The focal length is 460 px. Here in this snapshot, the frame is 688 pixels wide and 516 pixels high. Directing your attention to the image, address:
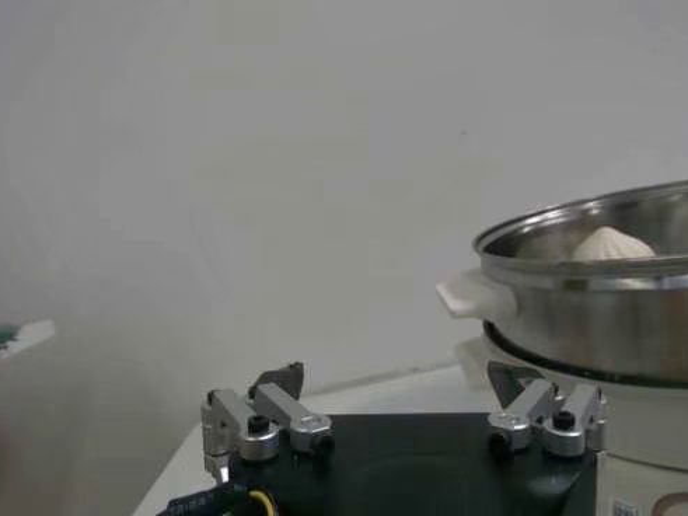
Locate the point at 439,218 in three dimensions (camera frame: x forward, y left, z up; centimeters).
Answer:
(64.9, -13.5, 5.6)

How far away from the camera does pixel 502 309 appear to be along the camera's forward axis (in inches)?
11.96

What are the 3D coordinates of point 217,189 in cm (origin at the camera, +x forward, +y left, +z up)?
(65.3, 17.4, 9.4)

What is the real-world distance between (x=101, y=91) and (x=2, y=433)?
546 millimetres

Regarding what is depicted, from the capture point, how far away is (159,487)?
533 mm

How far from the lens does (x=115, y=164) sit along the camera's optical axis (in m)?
0.65

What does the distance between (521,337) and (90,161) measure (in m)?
0.61

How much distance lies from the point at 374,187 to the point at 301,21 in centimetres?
23.4

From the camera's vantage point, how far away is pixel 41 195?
0.67 metres

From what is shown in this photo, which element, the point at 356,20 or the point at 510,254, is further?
the point at 356,20

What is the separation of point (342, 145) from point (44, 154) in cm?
41.0

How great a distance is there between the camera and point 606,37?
597 millimetres

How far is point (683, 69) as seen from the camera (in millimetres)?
599

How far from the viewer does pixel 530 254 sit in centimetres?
43.4

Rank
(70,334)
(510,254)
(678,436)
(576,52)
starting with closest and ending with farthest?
(678,436), (510,254), (576,52), (70,334)

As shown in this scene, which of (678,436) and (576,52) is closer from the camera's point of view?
(678,436)

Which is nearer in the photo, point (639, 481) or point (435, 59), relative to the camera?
point (639, 481)

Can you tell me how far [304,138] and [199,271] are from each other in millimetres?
242

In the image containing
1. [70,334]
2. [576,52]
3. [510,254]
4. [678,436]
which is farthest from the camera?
[70,334]

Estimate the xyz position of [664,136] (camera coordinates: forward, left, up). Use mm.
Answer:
(614, -444, 167)

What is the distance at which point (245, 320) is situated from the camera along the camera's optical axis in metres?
0.69

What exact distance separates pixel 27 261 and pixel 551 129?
763 mm

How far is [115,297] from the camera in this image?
2.259ft
